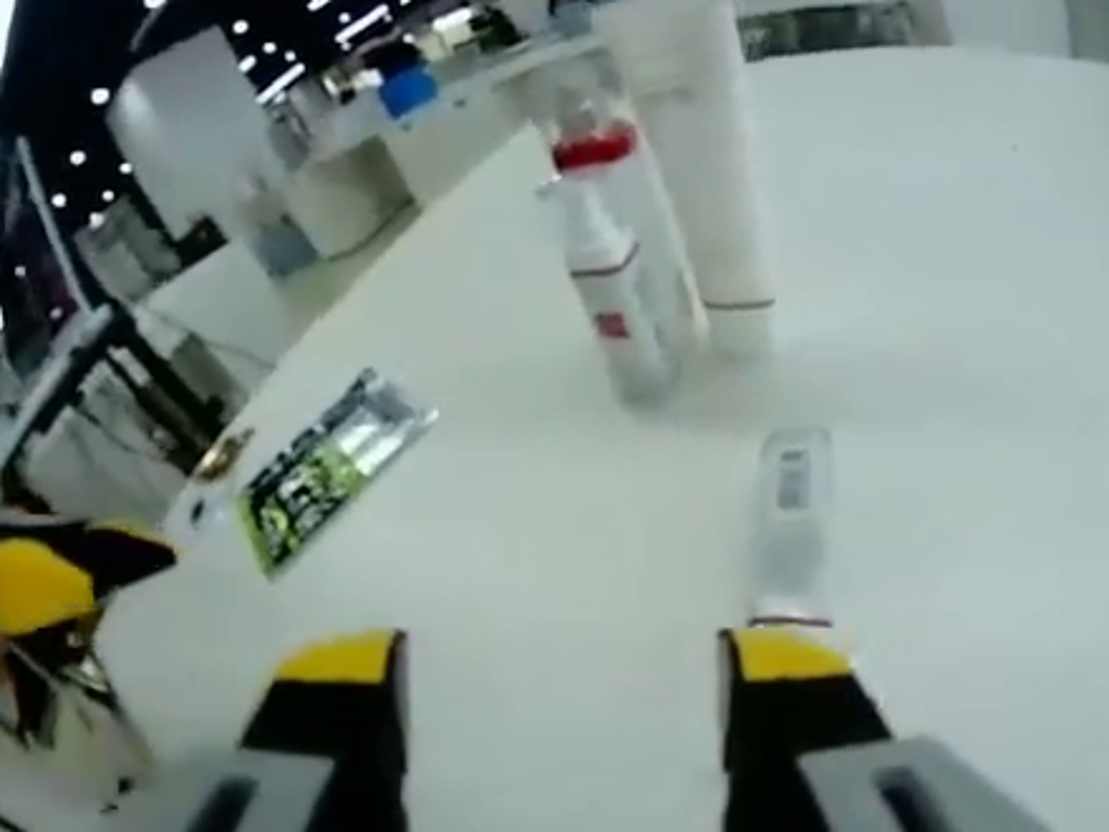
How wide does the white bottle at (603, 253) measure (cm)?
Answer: 3.2cm
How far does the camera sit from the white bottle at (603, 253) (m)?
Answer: 0.222m
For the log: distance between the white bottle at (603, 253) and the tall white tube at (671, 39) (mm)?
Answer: 97mm
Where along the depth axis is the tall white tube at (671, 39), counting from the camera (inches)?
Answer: 6.6in
